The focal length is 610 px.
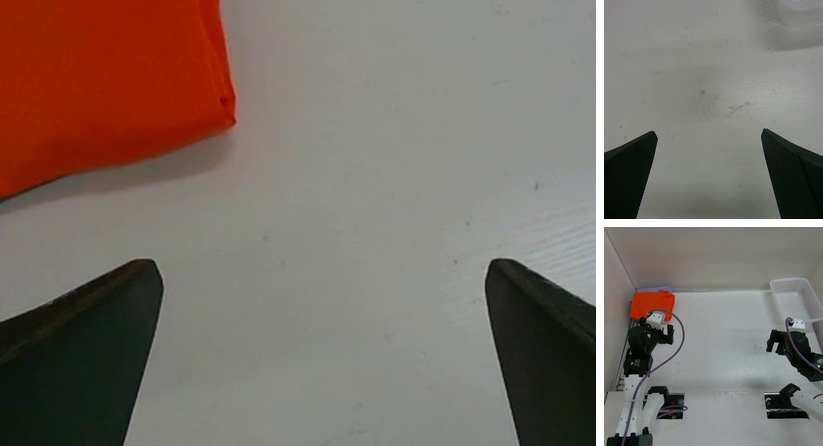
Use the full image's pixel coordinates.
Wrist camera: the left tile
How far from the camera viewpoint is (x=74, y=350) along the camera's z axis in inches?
4.26

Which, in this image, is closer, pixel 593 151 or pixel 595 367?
pixel 595 367

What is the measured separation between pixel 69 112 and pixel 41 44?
0.057 m

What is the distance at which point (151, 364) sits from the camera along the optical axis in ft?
1.346

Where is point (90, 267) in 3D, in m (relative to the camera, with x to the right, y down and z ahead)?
(-0.146, 0.031, 0.442)

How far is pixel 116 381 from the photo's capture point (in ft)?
0.417

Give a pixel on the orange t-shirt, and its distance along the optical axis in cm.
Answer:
(46, 42), 44.1 cm

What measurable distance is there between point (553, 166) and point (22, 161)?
37.0cm

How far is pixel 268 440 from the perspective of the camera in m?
0.381

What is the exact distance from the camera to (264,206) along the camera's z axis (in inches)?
17.11

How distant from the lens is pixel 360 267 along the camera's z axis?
16.04 inches

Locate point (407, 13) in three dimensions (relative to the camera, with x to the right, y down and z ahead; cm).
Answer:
(8.6, -16.6, 47.1)

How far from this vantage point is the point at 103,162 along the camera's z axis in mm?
451

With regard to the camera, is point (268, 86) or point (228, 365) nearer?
point (228, 365)

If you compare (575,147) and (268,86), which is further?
(268,86)

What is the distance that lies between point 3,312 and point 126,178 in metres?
0.126

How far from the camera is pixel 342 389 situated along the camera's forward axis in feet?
1.256

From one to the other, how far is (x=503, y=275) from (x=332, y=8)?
1.298 ft
